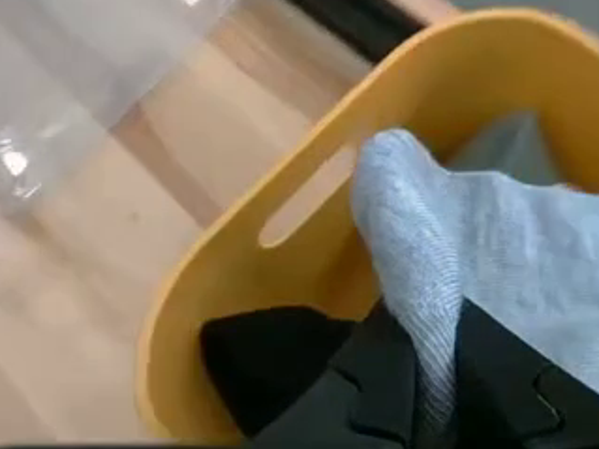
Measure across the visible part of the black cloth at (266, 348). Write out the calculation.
True size ≈ 3.1 cm
Endpoints: (217, 392), (311, 308)
Apparent size = √((311 − 217)² + (392 − 308)²) = 126 px
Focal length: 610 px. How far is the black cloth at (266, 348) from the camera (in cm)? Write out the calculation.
Distance = focal length × true size / apparent size = 610 × 3.1 / 126 = 15.0 cm
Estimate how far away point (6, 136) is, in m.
0.257
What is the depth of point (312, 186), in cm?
16.5
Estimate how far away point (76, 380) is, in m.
0.217
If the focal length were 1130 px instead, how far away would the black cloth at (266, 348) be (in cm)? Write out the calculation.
Distance = focal length × true size / apparent size = 1130 × 3.1 / 126 = 27.8 cm
